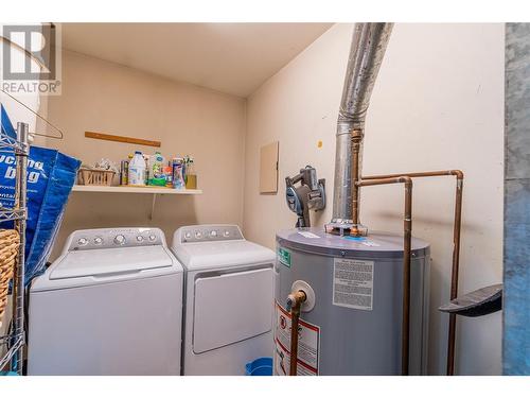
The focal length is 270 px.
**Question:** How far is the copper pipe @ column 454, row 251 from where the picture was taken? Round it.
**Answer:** ~1.0 meters.

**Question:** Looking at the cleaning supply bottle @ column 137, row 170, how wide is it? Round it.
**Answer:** ~0.1 meters.

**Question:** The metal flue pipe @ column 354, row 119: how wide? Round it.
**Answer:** ~0.1 meters.

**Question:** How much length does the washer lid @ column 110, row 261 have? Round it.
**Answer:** ~0.6 meters.

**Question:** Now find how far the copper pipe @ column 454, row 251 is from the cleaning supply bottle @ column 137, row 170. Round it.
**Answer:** ~1.9 meters.

